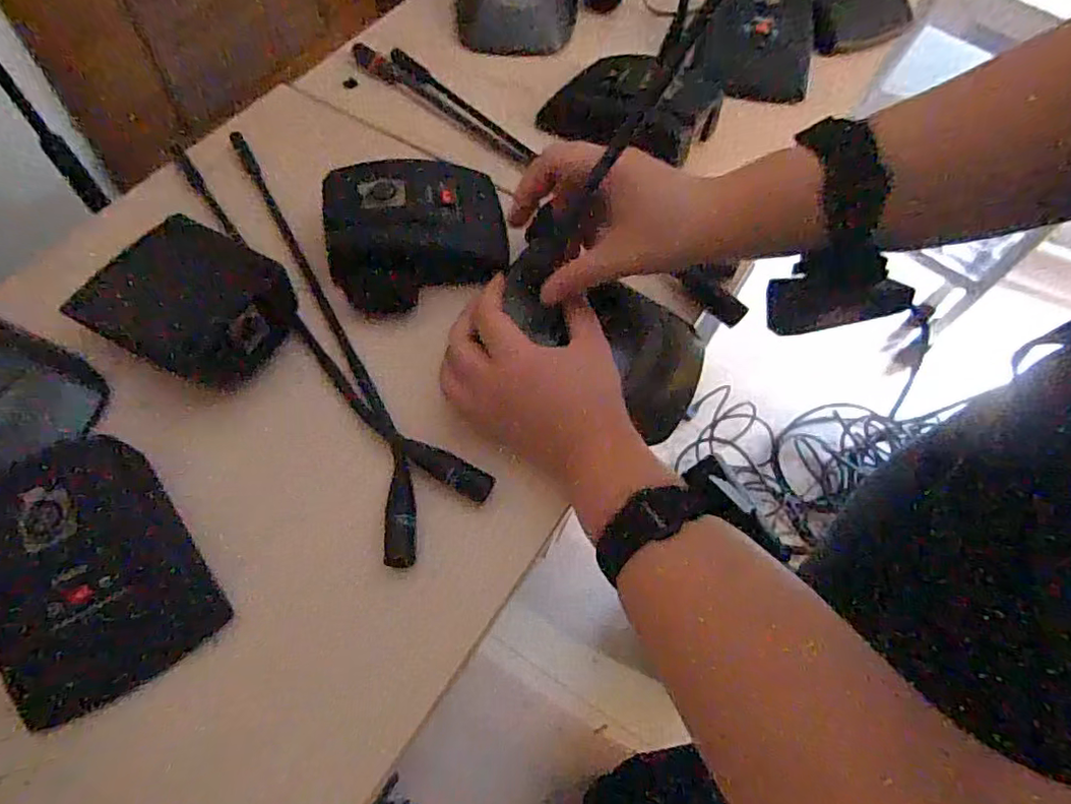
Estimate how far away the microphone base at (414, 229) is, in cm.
42.3
